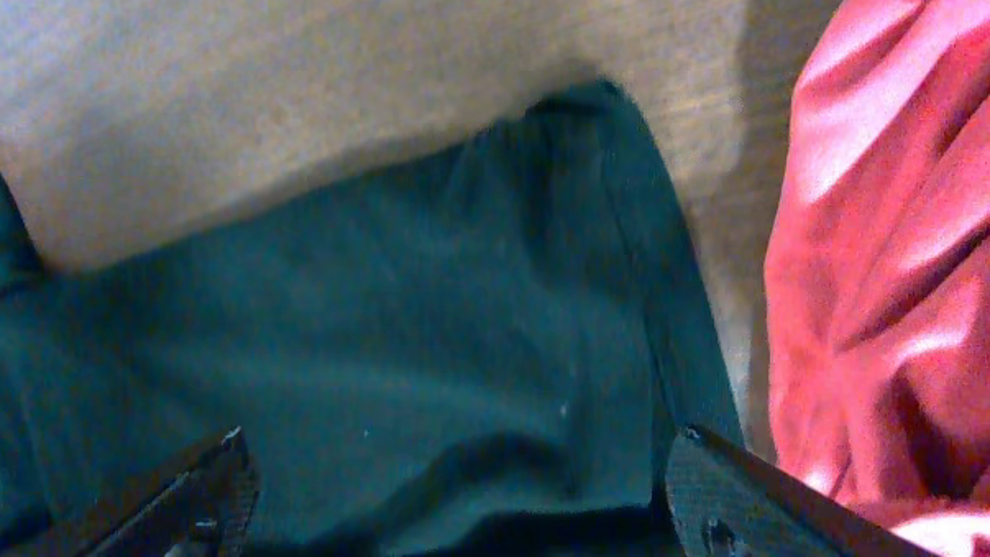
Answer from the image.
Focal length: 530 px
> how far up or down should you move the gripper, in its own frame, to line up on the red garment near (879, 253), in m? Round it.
0.02 m up
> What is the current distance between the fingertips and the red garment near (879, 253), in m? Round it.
About 0.11 m
